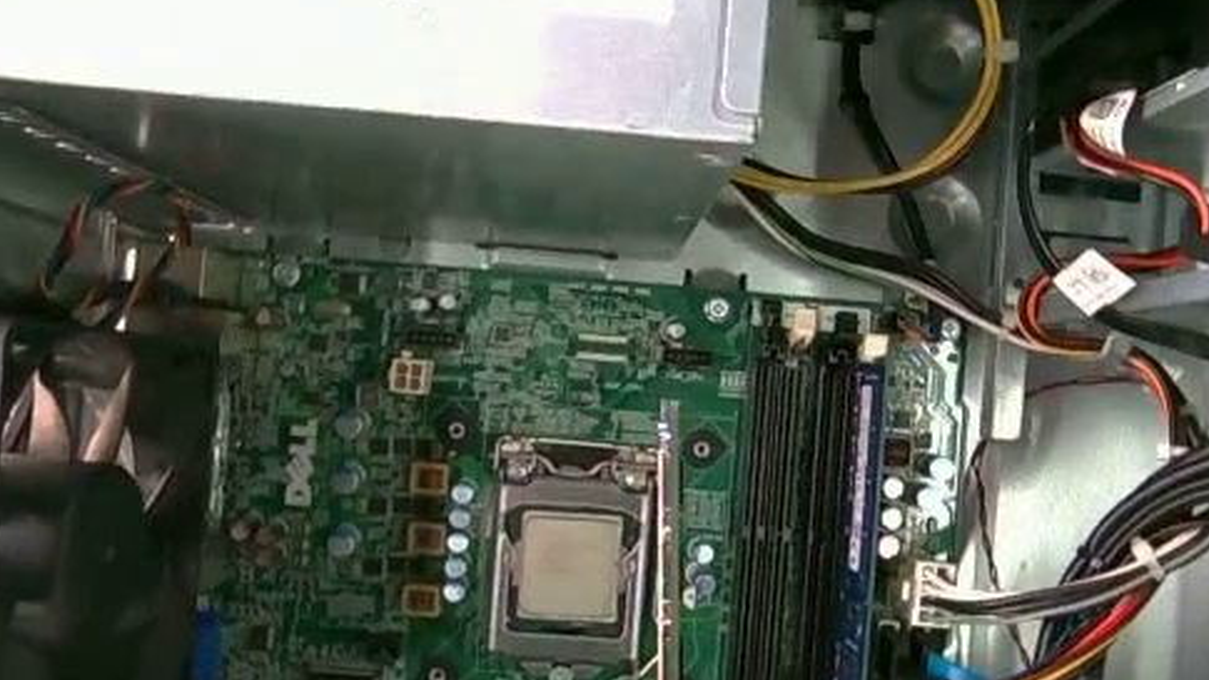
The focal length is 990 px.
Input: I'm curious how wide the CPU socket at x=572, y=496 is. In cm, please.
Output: To fit around the CPU socket at x=572, y=496, the fingers should spread 4.6 centimeters.
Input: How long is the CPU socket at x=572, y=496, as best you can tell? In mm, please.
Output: End to end, the CPU socket at x=572, y=496 spans about 66 millimeters.
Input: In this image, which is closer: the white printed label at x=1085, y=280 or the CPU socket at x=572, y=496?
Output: The nearer to the camera, of the white printed label at x=1085, y=280 and the CPU socket at x=572, y=496, is the white printed label.
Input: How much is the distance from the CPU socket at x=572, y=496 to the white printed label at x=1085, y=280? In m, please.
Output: The vector from the CPU socket at x=572, y=496 to the white printed label at x=1085, y=280 has a length of 0.152 meters.
